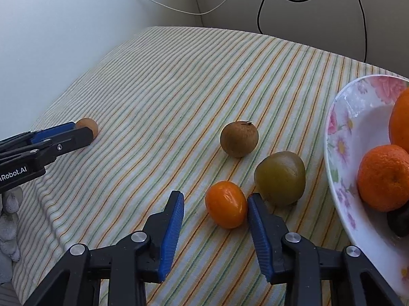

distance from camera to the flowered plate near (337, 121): 5 inches
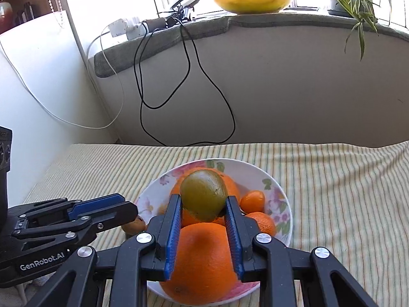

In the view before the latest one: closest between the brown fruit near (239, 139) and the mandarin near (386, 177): The mandarin
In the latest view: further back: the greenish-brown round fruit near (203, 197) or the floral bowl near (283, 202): The floral bowl
